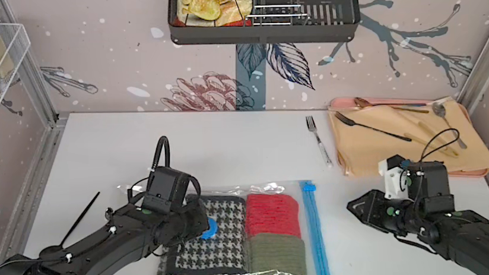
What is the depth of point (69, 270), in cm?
49.3
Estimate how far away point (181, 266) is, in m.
0.89
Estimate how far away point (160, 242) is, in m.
0.68
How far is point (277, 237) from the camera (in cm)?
93.8
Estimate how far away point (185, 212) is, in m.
0.81
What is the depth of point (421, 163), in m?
0.75
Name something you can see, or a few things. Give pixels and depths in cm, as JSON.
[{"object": "white handled fork", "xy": [327, 161], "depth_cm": 111.4}, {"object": "black fork", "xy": [399, 137], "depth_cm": 117.4}]
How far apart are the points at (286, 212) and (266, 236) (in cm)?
8.2
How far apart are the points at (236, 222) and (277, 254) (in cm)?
11.9
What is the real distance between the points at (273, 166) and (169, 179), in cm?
42.6
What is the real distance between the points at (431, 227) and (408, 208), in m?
0.10
